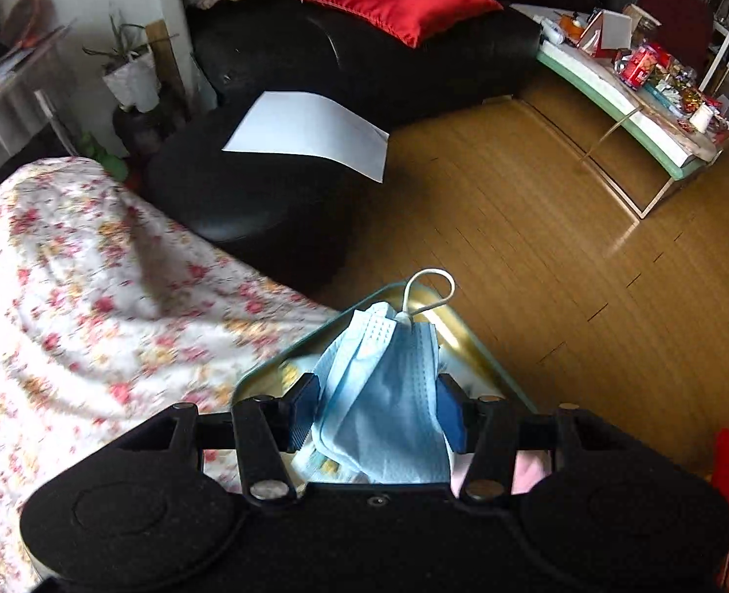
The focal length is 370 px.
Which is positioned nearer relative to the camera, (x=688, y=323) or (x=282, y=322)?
(x=282, y=322)

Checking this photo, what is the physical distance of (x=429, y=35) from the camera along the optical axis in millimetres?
648

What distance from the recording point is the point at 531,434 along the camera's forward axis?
8.1 cm

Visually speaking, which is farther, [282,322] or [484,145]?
[484,145]

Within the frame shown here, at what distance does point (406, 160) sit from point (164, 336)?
774 mm

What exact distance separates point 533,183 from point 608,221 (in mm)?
245

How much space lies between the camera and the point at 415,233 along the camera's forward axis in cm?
79.3

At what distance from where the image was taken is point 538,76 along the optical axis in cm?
110.8

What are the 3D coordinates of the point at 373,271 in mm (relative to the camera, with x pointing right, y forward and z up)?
(18, 749, 51)

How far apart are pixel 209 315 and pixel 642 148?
4.741 feet

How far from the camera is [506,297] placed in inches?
28.70

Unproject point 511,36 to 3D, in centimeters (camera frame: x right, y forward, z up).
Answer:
(40.1, 77.2, 72.7)

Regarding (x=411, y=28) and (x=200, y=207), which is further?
(x=411, y=28)

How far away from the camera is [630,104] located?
27.29 inches

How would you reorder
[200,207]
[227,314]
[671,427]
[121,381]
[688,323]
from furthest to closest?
[688,323], [671,427], [200,207], [227,314], [121,381]

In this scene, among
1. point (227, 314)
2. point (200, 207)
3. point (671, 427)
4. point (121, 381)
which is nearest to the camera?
point (121, 381)

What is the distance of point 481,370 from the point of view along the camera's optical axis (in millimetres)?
269

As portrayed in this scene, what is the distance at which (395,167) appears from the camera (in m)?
0.885

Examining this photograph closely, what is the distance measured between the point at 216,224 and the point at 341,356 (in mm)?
397

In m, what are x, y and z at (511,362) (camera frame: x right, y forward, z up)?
(0.286, 0.667, -0.128)

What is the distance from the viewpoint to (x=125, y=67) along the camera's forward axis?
0.559 m

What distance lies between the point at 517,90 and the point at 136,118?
3.777 feet

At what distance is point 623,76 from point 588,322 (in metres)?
0.717
